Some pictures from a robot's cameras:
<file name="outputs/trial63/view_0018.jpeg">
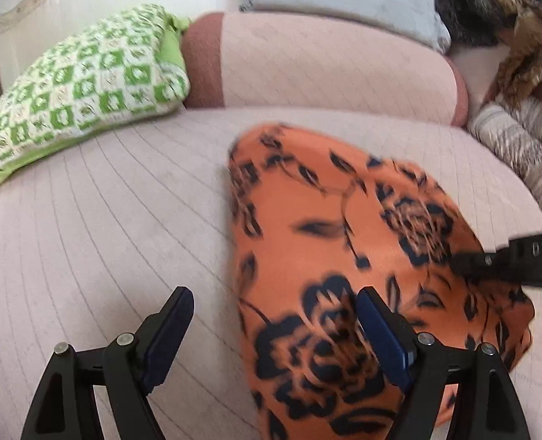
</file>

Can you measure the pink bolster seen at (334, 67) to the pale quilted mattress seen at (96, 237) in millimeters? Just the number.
505
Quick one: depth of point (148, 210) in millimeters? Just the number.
225
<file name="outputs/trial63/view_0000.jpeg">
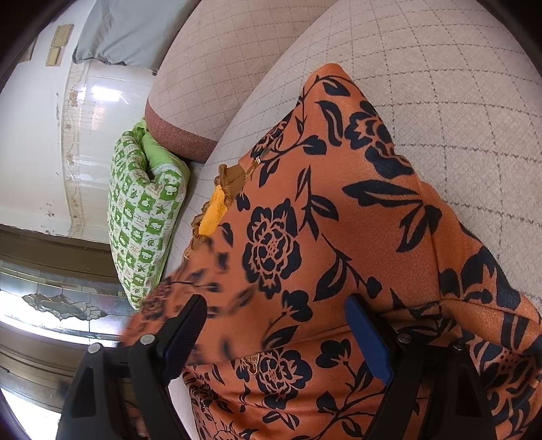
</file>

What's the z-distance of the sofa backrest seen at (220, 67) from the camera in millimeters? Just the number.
278
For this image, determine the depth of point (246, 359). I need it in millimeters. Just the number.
178
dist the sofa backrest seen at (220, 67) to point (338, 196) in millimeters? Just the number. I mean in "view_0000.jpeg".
364
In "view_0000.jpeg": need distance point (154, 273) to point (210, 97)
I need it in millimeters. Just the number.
447
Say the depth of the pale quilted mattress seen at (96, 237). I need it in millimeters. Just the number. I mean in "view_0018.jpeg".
194
